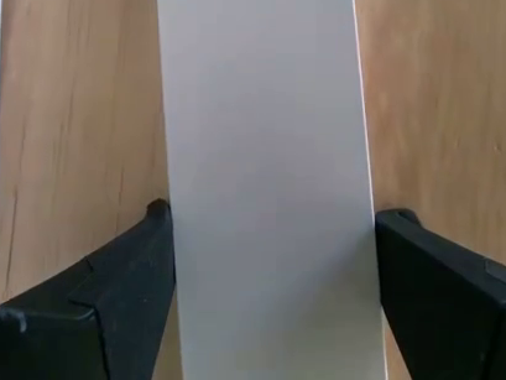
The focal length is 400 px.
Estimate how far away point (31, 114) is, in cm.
10.1
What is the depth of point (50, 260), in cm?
10.0
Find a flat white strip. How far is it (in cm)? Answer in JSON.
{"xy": [261, 82], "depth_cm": 9.6}
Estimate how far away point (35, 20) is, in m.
0.101
